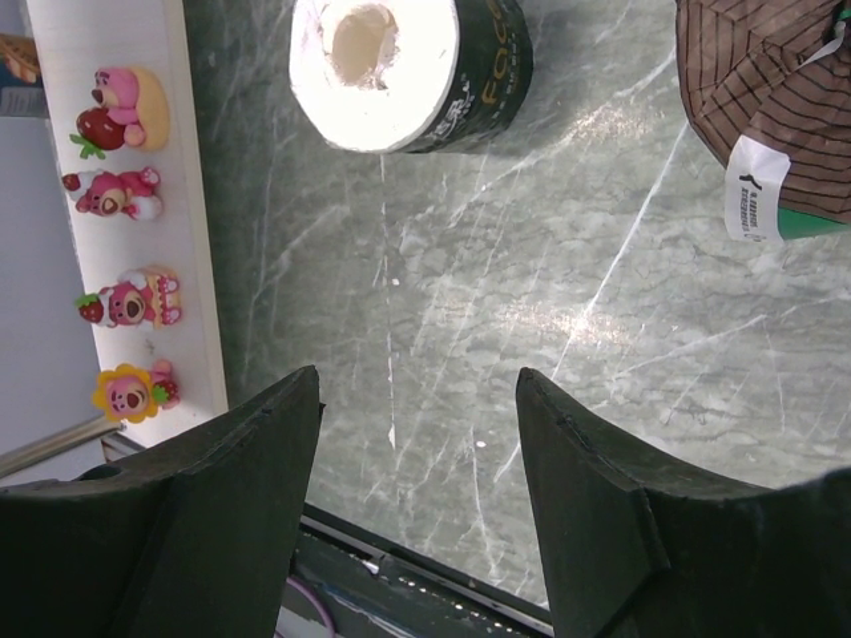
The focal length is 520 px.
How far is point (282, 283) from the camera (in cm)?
48.0
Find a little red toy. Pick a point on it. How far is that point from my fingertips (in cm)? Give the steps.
Where the fingertips would meet: pixel (416, 381), depth ≈ 14.9 cm
Little red toy: pixel (104, 193), depth ≈ 39.7 cm
Ahead = object depth - fingertip depth = 39.7 - 14.9 = 24.8 cm
Right of the fingertips ≈ -24.9 cm
Down from the fingertips ≈ -11.3 cm
Total distance = sqrt(ahead^2 + right^2 + down^2) = sqrt(24.8^2 + (-24.9)^2 + (-11.3)^2) = 36.9 cm
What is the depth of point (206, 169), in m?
0.49
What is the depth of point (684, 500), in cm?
5.0
